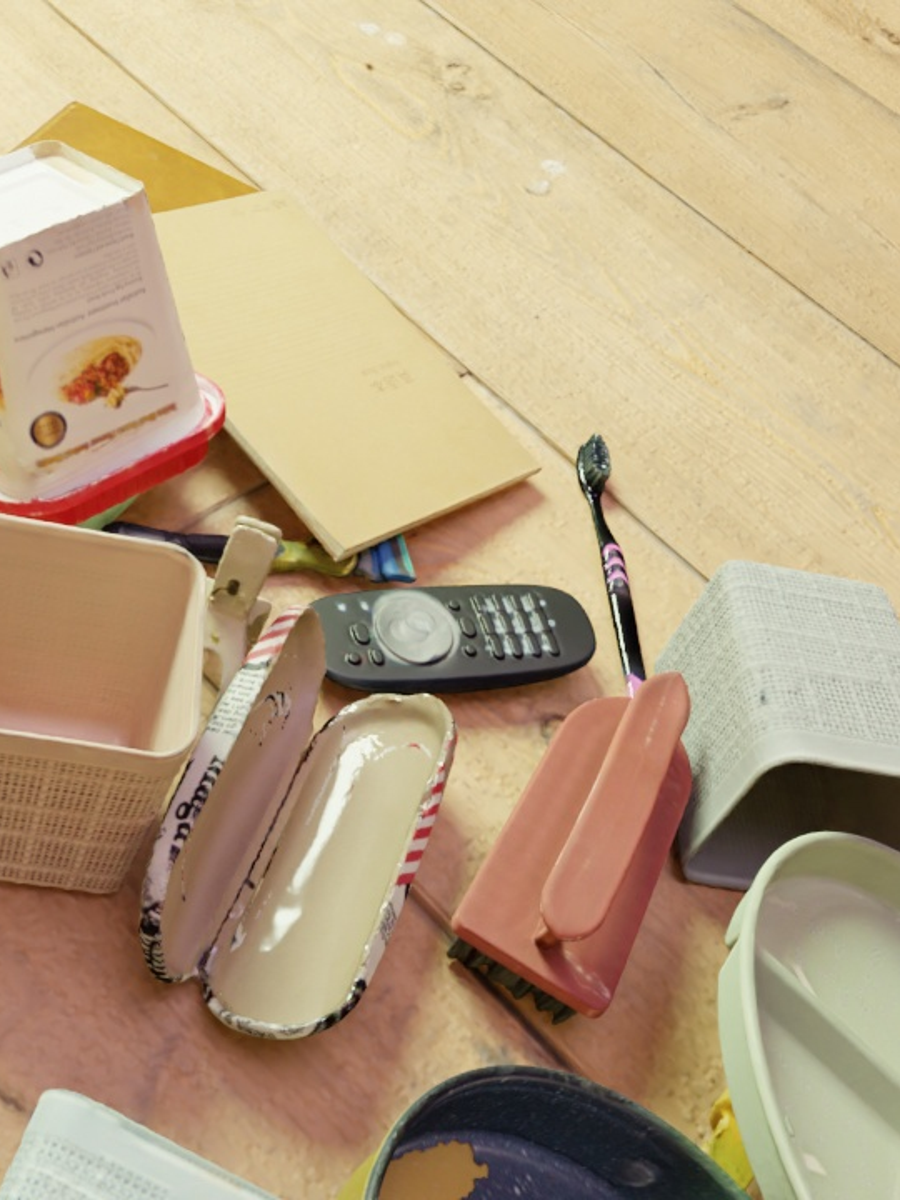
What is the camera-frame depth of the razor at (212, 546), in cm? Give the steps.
Edge pixels: (105, 530), (408, 548)
Real span across the line of sight ≈ 13.4 cm
Apparent span = sqrt((408 - 105)^2 + (548 - 530)^2) = 304 px
Focal length ≈ 1530 px
Distance = focal length * real span / apparent span = 1530 * 13.4 / 304 = 67.4 cm
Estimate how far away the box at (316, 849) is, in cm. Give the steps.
Edge pixels: (316, 610), (153, 972)
Real span across the line of sight ≈ 14.6 cm
Apparent span = sqrt((316 - 153)^2 + (972 - 610)^2) = 397 px
Distance = focal length * real span / apparent span = 1530 * 14.6 / 397 = 56.3 cm
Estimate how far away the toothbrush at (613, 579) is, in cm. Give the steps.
Edge pixels: (588, 438), (632, 692)
Real span across the line of sight ≈ 12.1 cm
Apparent span = sqrt((632 - 588)^2 + (692 - 438)^2) = 258 px
Distance = focal length * real span / apparent span = 1530 * 12.1 / 258 = 71.8 cm
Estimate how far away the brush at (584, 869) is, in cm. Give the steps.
Edge pixels: (682, 678), (507, 991)
Real span across the line of sight ≈ 14.0 cm
Apparent span = sqrt((682 - 507)^2 + (991 - 678)^2) = 359 px
Distance = focal length * real span / apparent span = 1530 * 14.0 / 359 = 59.7 cm
